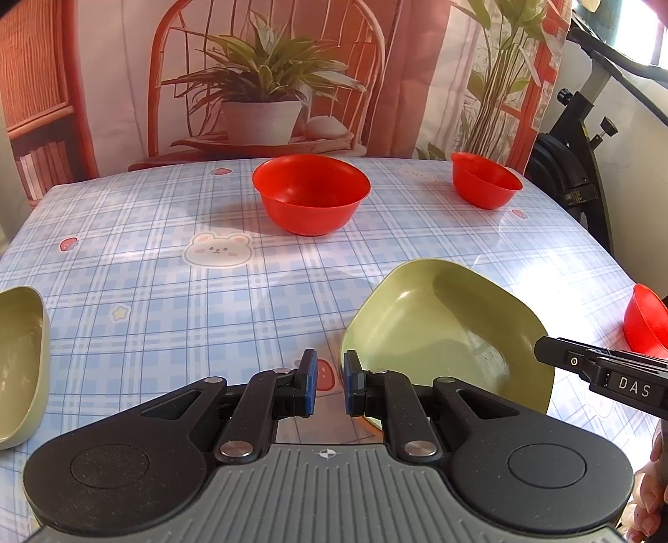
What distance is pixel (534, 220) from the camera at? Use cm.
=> About 42.0 cm
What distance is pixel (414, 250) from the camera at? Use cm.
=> About 32.0 cm
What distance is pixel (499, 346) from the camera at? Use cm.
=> About 20.1 cm
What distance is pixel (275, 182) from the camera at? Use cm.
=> About 32.5 cm
